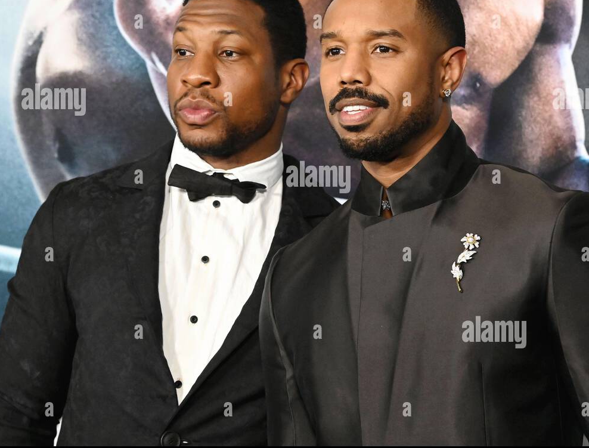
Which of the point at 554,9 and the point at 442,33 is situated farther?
the point at 554,9

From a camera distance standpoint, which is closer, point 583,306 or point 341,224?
point 583,306

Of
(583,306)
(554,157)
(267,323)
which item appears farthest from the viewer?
(554,157)

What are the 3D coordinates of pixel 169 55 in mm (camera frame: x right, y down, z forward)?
(-477, -639, 3888)

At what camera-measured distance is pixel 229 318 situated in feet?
8.66

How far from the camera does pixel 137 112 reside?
3.89m

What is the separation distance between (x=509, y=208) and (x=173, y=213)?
3.17 feet

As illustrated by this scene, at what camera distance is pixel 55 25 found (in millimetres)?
3878

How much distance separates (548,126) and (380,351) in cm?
176

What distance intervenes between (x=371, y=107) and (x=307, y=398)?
0.69 meters

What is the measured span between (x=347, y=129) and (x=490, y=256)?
442 mm

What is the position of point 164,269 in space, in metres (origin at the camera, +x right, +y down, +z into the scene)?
(-0.34, 0.12, 2.71)

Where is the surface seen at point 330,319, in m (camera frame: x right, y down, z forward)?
(0.09, 0.23, 2.42)

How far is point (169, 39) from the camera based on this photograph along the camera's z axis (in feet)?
12.8

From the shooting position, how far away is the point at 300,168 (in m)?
3.06

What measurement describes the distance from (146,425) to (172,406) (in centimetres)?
8

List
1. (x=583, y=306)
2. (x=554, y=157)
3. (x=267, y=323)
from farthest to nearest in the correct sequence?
(x=554, y=157) → (x=267, y=323) → (x=583, y=306)

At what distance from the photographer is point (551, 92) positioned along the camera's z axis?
378cm

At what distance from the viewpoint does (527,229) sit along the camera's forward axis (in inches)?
87.1

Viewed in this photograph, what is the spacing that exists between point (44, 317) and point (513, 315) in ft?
4.01

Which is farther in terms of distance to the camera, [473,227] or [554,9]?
[554,9]

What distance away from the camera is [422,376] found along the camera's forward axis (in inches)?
88.3

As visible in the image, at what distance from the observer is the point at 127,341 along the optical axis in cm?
257
